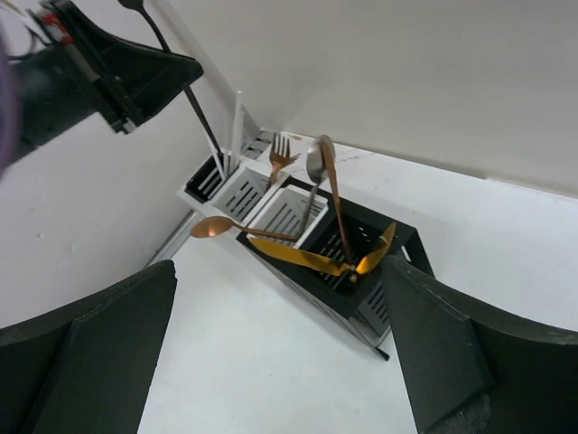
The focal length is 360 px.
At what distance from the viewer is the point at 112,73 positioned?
28.2 centimetres

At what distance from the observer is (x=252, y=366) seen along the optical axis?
47.6 centimetres

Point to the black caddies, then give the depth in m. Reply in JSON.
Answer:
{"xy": [366, 308], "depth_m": 0.336}

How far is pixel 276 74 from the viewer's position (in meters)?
0.603

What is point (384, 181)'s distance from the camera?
1.815 feet

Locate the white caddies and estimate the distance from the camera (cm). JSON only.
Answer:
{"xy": [237, 192], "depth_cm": 51.9}

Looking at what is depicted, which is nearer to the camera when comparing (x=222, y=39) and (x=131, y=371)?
(x=131, y=371)

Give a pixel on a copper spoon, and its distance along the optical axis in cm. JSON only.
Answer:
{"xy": [214, 227], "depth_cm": 41.0}

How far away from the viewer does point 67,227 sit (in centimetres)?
67.0

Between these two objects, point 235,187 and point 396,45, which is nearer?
point 396,45

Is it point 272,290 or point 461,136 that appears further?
point 272,290

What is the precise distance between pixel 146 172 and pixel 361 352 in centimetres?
56.6

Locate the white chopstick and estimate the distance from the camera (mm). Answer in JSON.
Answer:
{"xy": [237, 122], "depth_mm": 498}

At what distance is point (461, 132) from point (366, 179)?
166 millimetres

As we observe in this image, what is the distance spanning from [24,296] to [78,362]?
2.418 ft

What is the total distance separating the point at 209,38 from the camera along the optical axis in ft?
2.113

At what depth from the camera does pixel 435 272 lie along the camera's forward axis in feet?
1.421

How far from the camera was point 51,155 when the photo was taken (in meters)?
0.615

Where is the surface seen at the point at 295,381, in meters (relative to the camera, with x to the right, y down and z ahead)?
(0.006, 0.198, 0.436)

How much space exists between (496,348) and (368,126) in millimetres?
526

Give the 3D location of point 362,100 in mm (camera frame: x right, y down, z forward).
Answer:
(104, -172, 517)
